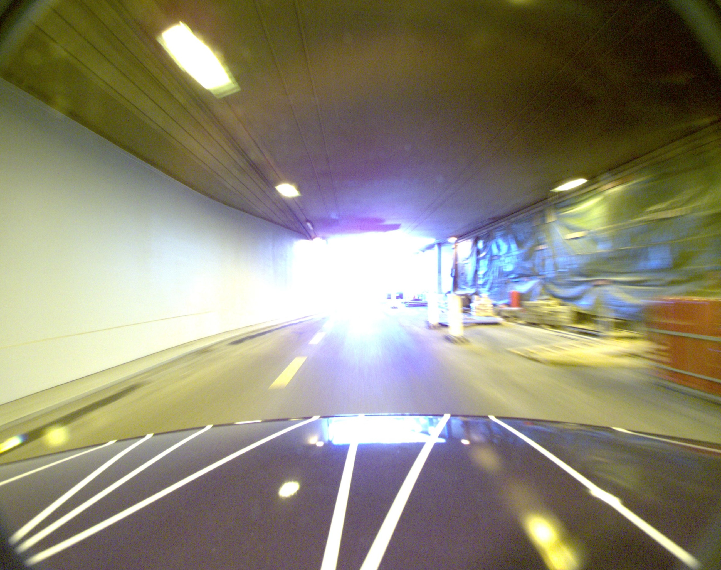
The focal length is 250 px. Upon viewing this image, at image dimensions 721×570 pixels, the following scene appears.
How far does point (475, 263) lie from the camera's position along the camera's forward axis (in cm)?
1432

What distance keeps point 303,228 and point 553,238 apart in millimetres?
9885

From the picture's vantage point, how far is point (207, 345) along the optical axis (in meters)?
7.25

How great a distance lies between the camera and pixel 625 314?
6429mm

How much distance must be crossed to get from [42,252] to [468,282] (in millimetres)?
16147

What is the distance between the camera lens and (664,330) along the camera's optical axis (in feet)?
11.1

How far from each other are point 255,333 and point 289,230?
5211 mm

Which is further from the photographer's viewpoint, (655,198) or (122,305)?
(655,198)

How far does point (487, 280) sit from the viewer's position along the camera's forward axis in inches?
517

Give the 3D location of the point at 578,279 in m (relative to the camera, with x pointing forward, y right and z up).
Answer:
(7.96, 6.80, 0.26)

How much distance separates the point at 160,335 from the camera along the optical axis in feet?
19.8

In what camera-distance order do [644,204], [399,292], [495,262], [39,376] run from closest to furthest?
[39,376] < [644,204] < [495,262] < [399,292]

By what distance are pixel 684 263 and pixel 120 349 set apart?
38.6ft

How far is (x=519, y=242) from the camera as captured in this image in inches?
422

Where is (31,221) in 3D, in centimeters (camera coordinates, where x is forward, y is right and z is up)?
(368, -480, 96)

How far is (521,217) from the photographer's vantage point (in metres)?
10.5

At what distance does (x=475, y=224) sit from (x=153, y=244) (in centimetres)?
1237

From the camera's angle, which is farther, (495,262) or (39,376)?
(495,262)

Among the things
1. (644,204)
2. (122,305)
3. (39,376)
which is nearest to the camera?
(39,376)

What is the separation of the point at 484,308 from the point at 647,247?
5280 mm

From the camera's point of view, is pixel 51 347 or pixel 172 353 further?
pixel 172 353

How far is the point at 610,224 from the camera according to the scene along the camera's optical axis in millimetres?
6927

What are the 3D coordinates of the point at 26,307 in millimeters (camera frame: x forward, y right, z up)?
(3630, -4812, -286)
